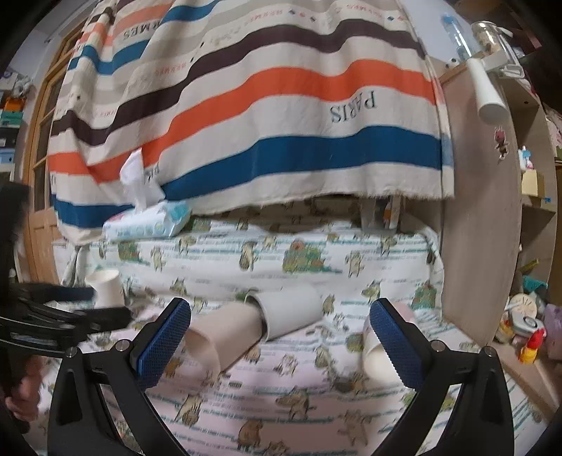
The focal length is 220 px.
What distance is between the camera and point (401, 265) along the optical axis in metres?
0.383

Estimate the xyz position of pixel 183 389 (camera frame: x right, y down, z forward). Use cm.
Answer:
(-12.2, 19.2, 19.9)

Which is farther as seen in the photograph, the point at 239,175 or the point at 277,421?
the point at 239,175

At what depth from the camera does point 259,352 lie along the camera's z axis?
0.288m

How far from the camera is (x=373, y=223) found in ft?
1.253

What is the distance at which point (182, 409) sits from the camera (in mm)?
165

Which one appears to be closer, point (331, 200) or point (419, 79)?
point (419, 79)

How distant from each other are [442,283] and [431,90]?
40.0cm

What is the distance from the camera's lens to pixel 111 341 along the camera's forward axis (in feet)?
0.840

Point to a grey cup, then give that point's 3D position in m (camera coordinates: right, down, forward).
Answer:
(288, 312), at (0.011, 0.113, 0.308)

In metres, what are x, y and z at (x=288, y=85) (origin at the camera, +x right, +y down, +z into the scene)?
(0.014, -0.264, 0.311)

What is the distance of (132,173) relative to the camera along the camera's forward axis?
371 mm

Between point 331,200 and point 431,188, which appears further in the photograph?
point 331,200

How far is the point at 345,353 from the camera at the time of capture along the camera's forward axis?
27.8 centimetres

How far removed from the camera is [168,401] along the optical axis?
17.3 centimetres

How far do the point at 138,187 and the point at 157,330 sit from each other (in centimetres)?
43.3

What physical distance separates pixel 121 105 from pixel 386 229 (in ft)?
2.181

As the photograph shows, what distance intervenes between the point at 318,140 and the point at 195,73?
327mm
